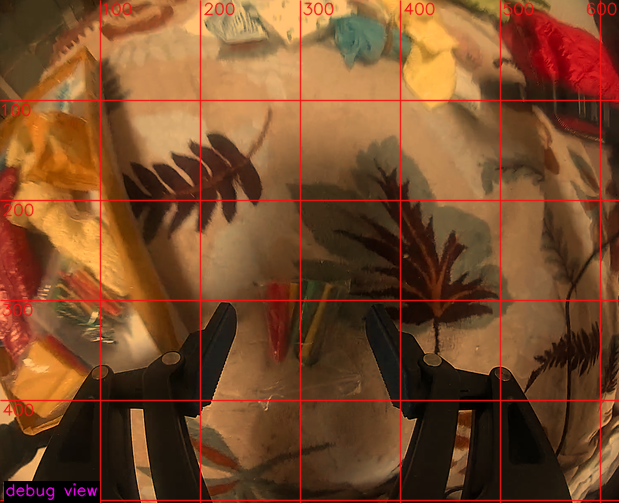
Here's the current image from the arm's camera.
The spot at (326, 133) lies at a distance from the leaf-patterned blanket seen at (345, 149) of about 1.7cm.
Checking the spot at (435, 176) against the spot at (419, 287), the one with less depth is the spot at (419, 287).
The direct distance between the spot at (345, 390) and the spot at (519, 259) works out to 15.3cm.
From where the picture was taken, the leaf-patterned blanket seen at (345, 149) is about 15.9cm away.
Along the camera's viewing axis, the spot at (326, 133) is 15.9cm out.
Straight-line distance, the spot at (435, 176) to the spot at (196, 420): 22.4cm.
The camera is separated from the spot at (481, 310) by 13.8cm.
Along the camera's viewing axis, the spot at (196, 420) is 11.9cm out.
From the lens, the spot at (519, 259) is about 14.3cm away.
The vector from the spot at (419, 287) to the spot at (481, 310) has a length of 5.2cm.
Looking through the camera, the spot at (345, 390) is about 12.4cm away.
